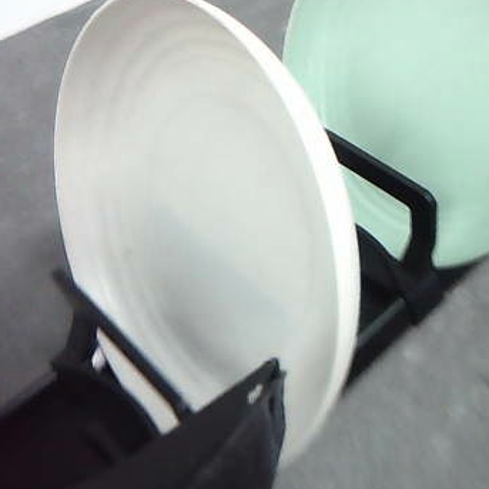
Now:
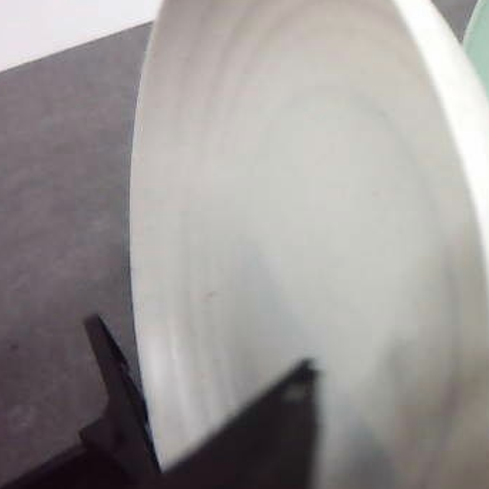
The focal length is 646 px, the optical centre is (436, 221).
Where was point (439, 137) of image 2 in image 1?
[282, 114]
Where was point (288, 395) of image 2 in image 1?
on the gripper
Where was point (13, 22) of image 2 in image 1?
out of view
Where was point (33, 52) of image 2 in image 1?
out of view
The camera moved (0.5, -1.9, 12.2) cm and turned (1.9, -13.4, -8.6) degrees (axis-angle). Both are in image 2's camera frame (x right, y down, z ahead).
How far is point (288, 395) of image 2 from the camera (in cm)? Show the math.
In image 1: it moves with the camera, so can't triangulate
Estimated depth: about 10.7 cm
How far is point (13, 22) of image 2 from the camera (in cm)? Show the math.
In image 1: out of view, so can't triangulate
Estimated depth: about 49.3 cm
